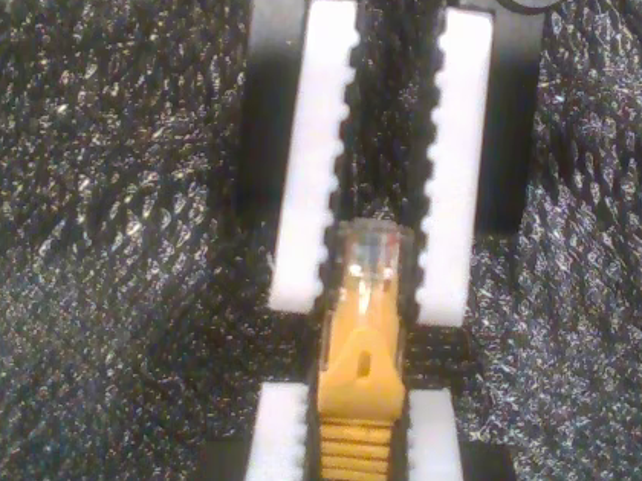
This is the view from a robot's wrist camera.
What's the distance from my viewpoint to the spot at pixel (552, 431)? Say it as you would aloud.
fourteen inches
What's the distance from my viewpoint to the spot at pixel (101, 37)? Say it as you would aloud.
fifteen inches
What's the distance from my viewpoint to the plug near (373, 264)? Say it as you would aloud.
five inches
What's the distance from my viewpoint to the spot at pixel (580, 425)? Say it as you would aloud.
fourteen inches
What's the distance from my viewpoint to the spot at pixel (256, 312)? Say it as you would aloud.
fourteen inches
